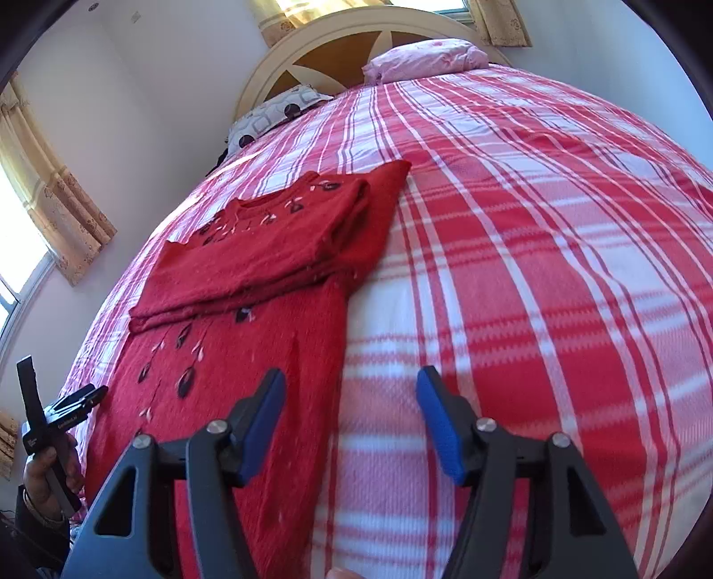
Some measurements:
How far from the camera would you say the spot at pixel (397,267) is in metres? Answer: 0.175 m
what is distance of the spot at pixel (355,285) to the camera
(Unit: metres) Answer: 0.175 m
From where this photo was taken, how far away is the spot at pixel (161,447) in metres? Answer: 0.064 m
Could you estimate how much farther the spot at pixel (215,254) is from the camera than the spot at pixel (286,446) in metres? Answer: 0.188 m
